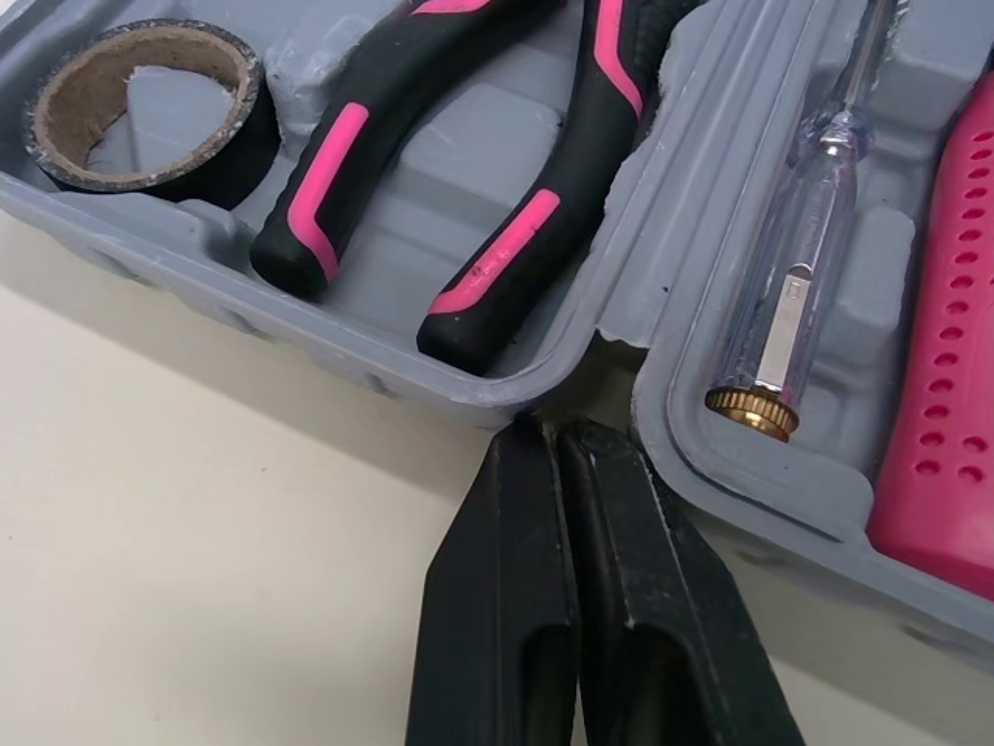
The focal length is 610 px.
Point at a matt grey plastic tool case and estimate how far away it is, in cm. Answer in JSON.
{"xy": [750, 62], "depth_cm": 10.7}
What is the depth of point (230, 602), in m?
0.094
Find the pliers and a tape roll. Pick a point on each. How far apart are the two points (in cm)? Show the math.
Pliers: at (429, 42), depth: about 11.1 cm
Tape roll: at (81, 100), depth: about 11.2 cm
Offset in the image plane: about 6.6 cm
Depth offset = 11.2 - 11.1 = 0.1 cm
Straight-line distance = sqrt(offset in the image plane^2 + depth offset^2) = sqrt(6.6^2 + 0.1^2) = 6.6 cm
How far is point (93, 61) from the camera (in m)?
0.113
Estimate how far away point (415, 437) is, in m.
0.102
